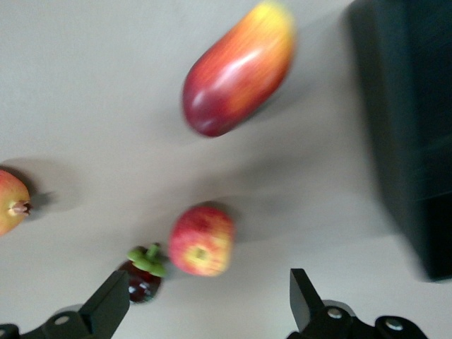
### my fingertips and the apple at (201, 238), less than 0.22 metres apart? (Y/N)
Y

